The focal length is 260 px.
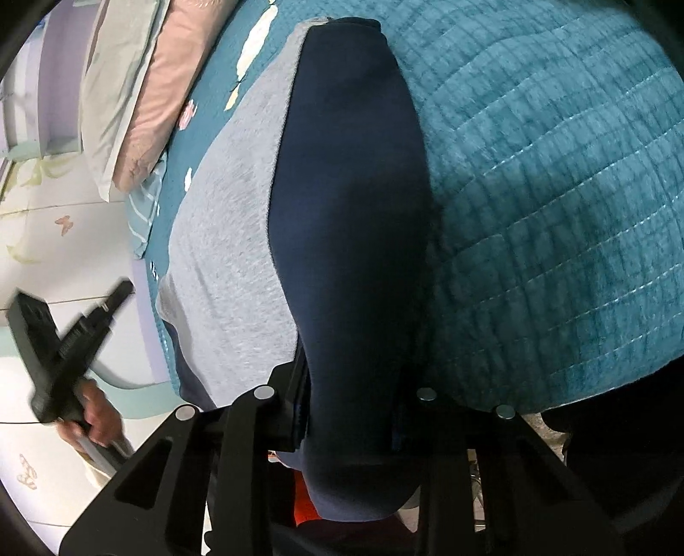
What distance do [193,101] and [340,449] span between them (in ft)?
1.798

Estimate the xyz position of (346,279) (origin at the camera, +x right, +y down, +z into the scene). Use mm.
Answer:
(1, 0, 86)

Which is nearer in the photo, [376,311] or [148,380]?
[376,311]

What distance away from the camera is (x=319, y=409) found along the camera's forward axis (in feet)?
0.264

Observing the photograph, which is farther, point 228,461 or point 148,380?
point 148,380

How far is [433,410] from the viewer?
6.9 centimetres

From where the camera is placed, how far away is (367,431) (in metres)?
0.078

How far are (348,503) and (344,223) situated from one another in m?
0.108

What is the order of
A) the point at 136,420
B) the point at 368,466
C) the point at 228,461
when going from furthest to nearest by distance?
the point at 136,420
the point at 368,466
the point at 228,461

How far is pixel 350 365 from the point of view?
0.082m

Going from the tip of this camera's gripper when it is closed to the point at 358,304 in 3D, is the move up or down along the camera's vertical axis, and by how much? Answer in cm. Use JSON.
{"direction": "up", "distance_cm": 2.9}

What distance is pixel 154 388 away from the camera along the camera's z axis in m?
0.667

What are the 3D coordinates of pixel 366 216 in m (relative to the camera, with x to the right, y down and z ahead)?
(0.008, -0.021, 0.085)

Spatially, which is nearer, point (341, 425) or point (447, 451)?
point (447, 451)

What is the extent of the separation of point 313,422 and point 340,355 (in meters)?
0.026

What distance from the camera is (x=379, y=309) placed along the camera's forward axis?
85 millimetres

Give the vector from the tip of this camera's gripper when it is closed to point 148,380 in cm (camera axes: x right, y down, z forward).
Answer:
(-67.3, 31.0, 55.2)

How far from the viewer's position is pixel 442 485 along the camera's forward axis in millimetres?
43

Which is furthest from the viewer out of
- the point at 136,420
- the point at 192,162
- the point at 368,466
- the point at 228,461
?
the point at 136,420

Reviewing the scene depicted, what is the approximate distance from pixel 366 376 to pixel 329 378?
0.012 meters

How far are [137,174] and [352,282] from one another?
2.461 feet

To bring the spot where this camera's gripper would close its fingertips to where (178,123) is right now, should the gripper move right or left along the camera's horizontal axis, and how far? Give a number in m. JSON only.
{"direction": "left", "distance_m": 0.365}

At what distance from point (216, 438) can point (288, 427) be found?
23mm

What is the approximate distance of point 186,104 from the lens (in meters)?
0.383

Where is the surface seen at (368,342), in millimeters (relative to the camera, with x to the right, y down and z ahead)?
(8, 20, 83)

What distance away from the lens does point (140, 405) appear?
610 mm

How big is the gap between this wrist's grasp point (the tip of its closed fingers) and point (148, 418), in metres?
0.914
